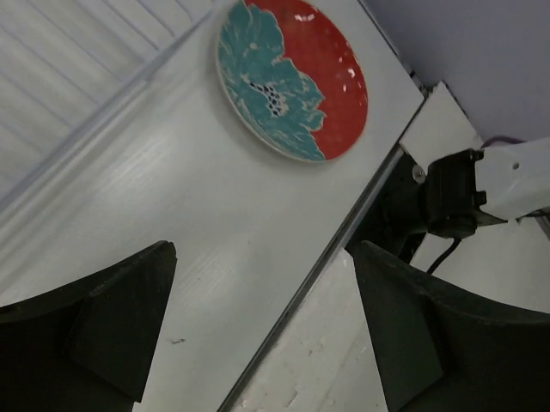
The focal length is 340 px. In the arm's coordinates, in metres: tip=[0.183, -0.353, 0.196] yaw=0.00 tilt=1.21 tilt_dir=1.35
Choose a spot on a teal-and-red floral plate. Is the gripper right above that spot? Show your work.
Teal-and-red floral plate: at (289, 70)
Spot straight below the gripper: (168, 273)
Error right in the picture ≈ 0.121 m
Error up in the picture ≈ 0.247 m
Picture right, in the arm's axes = (cos(yaw), sin(yaw)) = (cos(0.00), sin(0.00)) = (1.000, 0.000)
Picture up, in the arm's axes = (-sin(yaw), cos(yaw)) = (0.000, 1.000)
Move = error right × picture right + error up × picture up = 0.121 × (1.000, 0.000) + 0.247 × (0.000, 1.000) = (0.121, 0.247) m
Target = tip + move = (0.183, -0.353) + (0.121, 0.247) = (0.304, -0.106) m
Length of the move = √(0.121² + 0.247²) = 0.275 m
Lined up (within 0.02 m)? 0.275 ≥ 0.02, so no
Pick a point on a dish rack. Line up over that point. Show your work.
Dish rack: at (75, 56)
Spot straight below the gripper: (168, 273)
Error right in the picture ≈ -0.098 m
Error up in the picture ≈ 0.185 m
Picture right, in the arm's axes = (cos(yaw), sin(yaw)) = (cos(0.00), sin(0.00)) = (1.000, 0.000)
Picture up, in the arm's axes = (-sin(yaw), cos(yaw)) = (0.000, 1.000)
Move = error right × picture right + error up × picture up = -0.098 × (1.000, 0.000) + 0.185 × (0.000, 1.000) = (-0.098, 0.185) m
Target = tip + move = (0.183, -0.353) + (-0.098, 0.185) = (0.085, -0.168) m
Length of the move = √((-0.098)² + 0.185²) = 0.209 m
Already lined up (within 0.02 m)? 0.209 ≥ 0.02, so no
